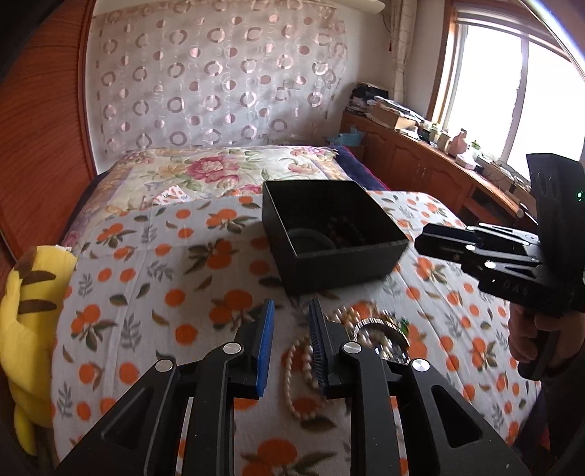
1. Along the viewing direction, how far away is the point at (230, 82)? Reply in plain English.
About 147.8 centimetres.
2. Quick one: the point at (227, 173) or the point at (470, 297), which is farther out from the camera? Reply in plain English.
The point at (227, 173) is farther.
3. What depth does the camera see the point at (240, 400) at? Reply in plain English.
Roughly 13.7 centimetres from the viewpoint.
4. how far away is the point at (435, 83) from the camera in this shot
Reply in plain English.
The point at (435, 83) sits about 125.0 centimetres away.
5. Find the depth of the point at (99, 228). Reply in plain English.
Looks like 24.1 centimetres.
